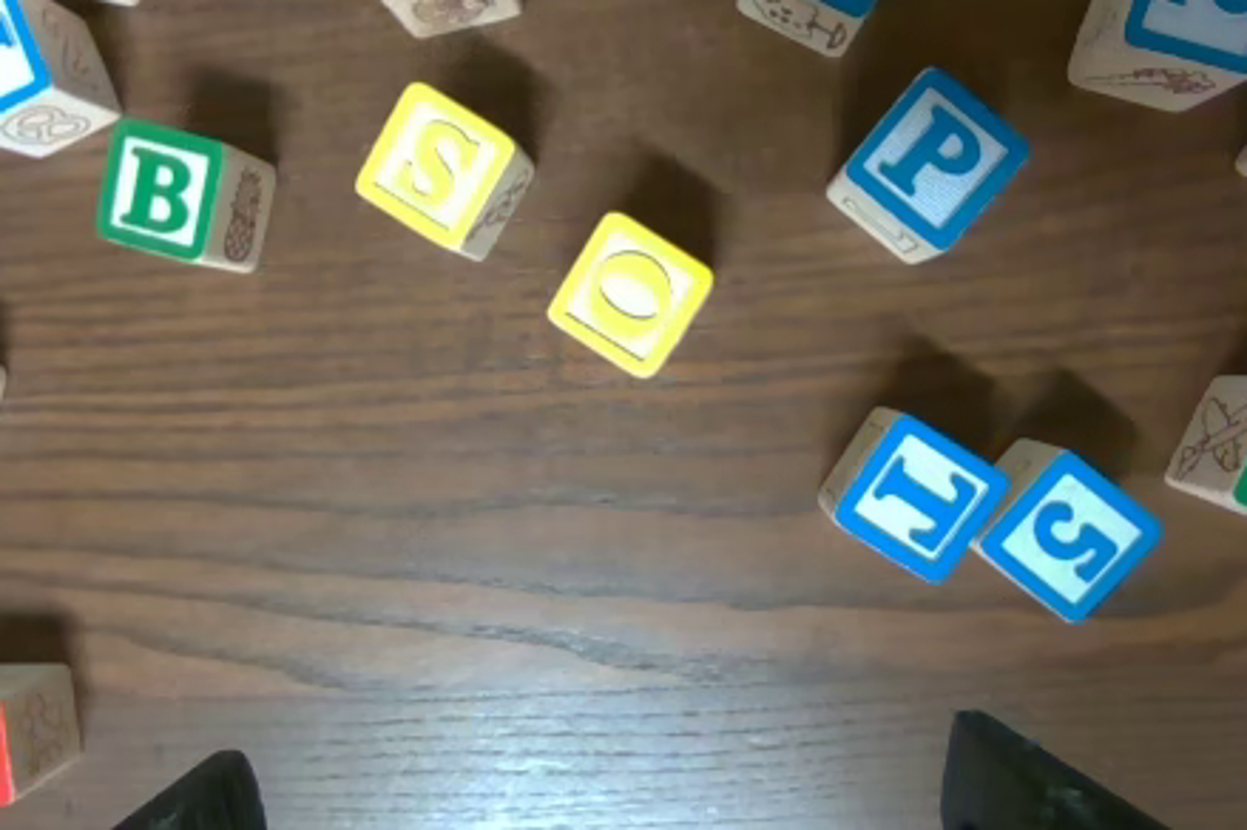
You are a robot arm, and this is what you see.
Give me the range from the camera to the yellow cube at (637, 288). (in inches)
Approximately 8.5 inches.
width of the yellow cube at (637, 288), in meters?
roughly 0.030 meters
